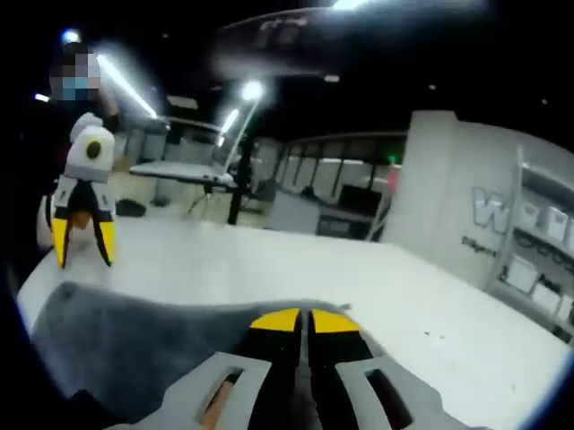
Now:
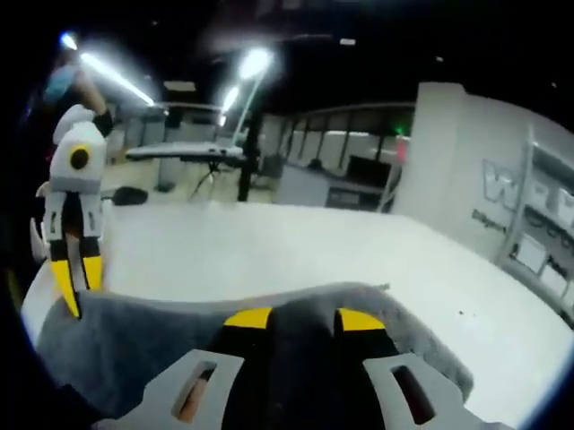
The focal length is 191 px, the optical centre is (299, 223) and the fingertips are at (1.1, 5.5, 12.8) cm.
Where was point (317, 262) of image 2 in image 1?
[300, 284]
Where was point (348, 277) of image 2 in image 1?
[321, 297]
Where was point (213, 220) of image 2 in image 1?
[205, 239]
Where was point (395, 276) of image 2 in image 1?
[366, 299]
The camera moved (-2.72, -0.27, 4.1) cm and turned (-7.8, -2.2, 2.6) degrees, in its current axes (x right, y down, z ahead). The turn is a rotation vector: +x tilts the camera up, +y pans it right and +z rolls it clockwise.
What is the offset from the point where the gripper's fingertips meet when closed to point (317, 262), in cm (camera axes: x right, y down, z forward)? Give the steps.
Same point in image 1: (300, 284)
Lens distortion: small
Corrected for the turn = (300, 284) rotated by (7.8, 2.2, -2.6) degrees = (309, 256)
Disparity in x = 309 - 317 = -8 px, too small to triangulate
Depth by eye ≈ 27.4 cm
Right of the camera ≈ 2.8 cm
Down from the camera ≈ 5.6 cm
Offset = (right, down, depth) - fingertips = (2.8, 5.6, 27.4) - (1.1, 5.5, 12.8) = (1.7, 0.1, 14.6) cm
Between the fingers? no
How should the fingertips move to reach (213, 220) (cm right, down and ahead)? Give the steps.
Same point in image 1: (205, 239)
Lens distortion: small
Corrected for the turn = (205, 239) rotated by (7.8, 2.2, -2.6) degrees = (214, 217)
Disparity in y = 217 - 220 = -3 px, too small to triangulate
Depth by eye ≈ 32.3 cm
Right of the camera ≈ -15.7 cm
Down from the camera ≈ -0.5 cm
Offset = (right, down, depth) - fingertips = (-15.7, -0.5, 32.3) - (1.1, 5.5, 12.8) = (-16.8, -6.0, 19.5) cm
Between the fingers? no
